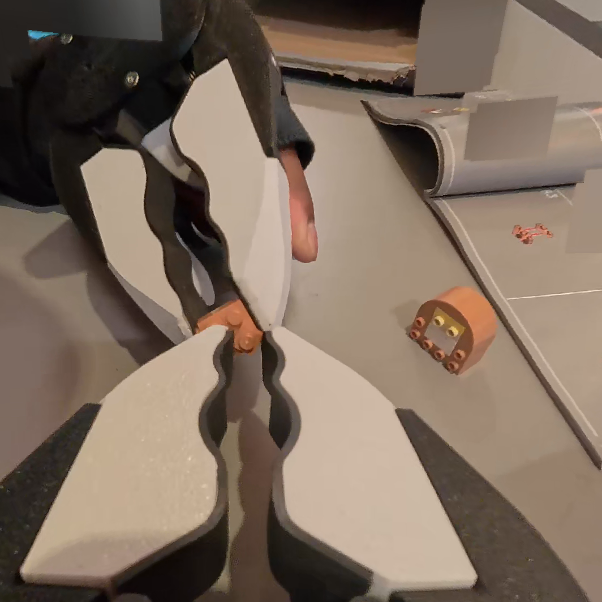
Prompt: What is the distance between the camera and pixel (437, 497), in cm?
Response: Close to 7.5 cm.

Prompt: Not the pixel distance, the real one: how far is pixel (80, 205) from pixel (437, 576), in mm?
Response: I'd say 167 mm.

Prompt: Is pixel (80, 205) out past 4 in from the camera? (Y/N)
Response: Y

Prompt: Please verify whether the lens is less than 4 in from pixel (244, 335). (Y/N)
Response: N

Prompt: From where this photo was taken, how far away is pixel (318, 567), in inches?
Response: Approximately 2.5 in.

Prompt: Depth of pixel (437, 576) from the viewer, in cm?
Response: 6.2 cm.

